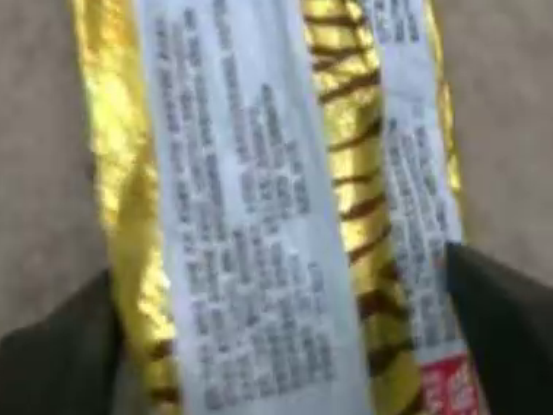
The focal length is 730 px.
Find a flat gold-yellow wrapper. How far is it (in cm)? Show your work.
Pixel: (234, 72)
Edges: (110, 260), (460, 174)
Apparent size = √((460 - 110)² + (260 - 174)²) = 360 px
Real size ≈ 7.1 cm
Distance = focal length · real size / apparent size = 730 · 7.1 / 360 = 14.4 cm
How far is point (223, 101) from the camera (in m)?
0.145
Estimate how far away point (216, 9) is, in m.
0.146
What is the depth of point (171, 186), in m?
0.144
